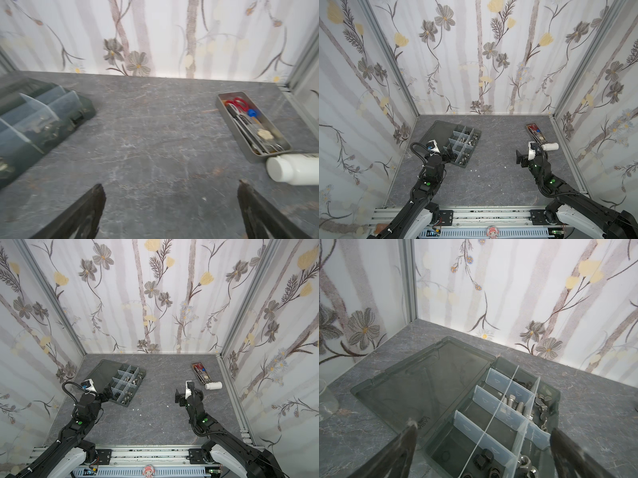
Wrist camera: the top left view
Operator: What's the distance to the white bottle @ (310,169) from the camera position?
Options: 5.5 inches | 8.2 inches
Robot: 8.2 inches
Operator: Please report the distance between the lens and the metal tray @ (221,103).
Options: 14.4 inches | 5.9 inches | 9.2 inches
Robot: 14.4 inches
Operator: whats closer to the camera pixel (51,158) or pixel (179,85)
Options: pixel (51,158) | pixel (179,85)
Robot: pixel (51,158)
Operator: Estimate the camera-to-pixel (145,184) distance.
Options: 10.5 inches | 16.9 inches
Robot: 10.5 inches
